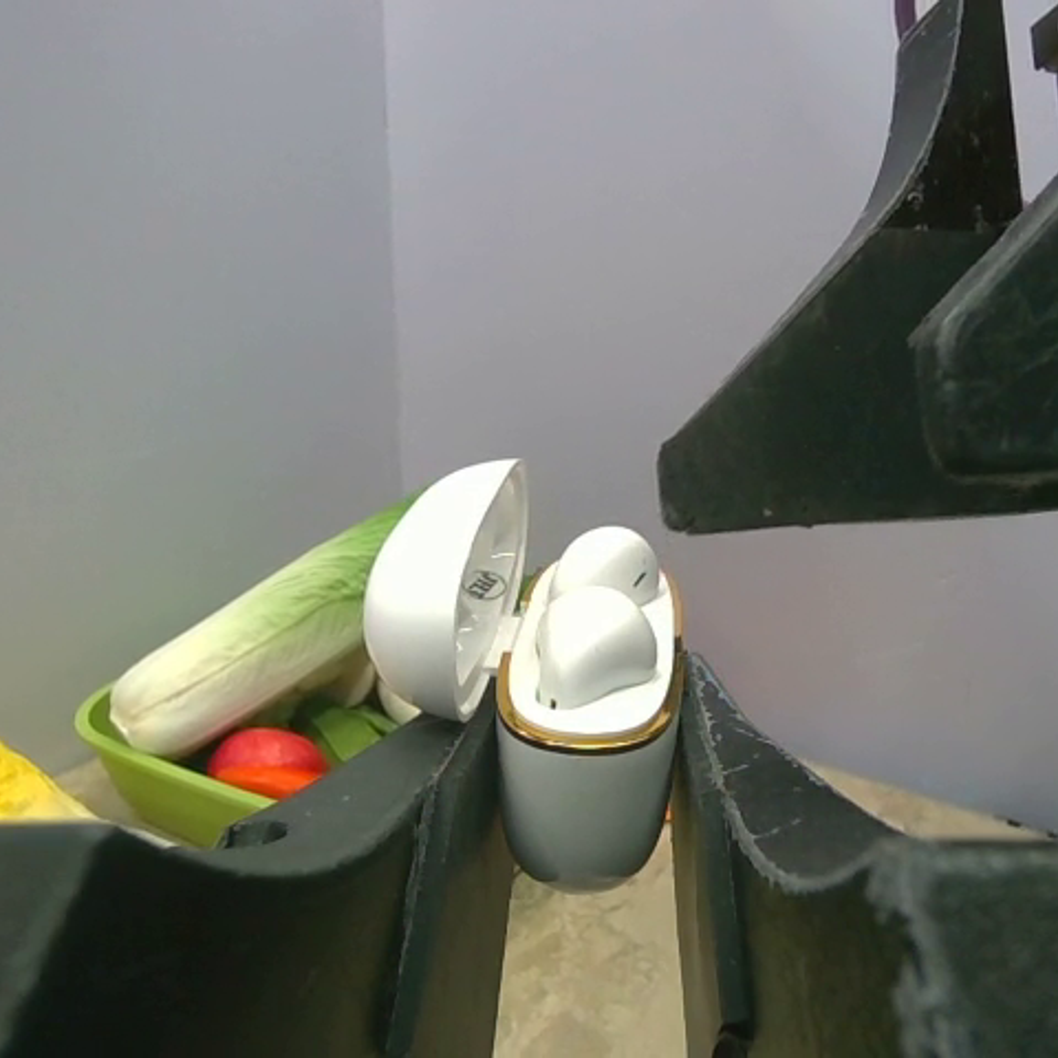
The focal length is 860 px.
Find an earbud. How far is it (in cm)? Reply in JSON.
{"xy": [598, 649], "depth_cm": 10.2}
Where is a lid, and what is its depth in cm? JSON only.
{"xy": [446, 574], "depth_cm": 9.9}
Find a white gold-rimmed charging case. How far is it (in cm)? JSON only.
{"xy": [589, 770], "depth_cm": 9.7}
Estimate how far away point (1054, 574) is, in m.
0.657
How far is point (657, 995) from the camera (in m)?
0.499
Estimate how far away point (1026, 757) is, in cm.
70.4
